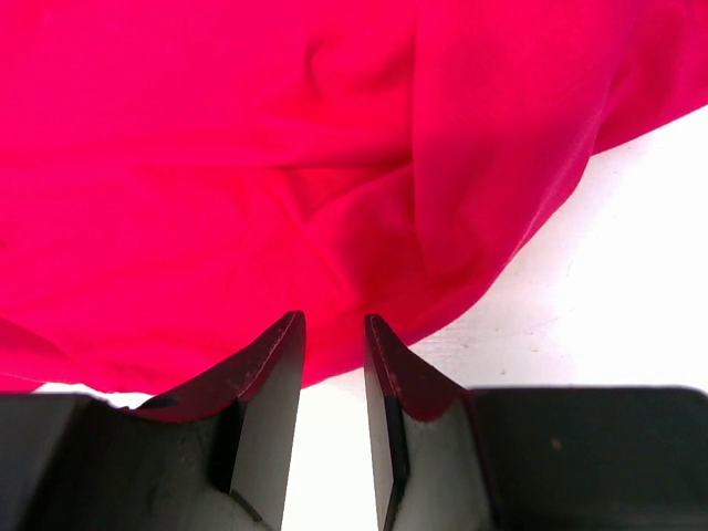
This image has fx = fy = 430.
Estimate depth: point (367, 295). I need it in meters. about 0.205 m
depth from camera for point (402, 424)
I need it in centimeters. about 4.5 cm
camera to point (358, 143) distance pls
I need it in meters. about 0.196 m
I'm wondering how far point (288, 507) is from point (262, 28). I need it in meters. about 0.256 m
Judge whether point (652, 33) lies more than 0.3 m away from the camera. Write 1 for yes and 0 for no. 0
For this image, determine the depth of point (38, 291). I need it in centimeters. about 22.4 cm
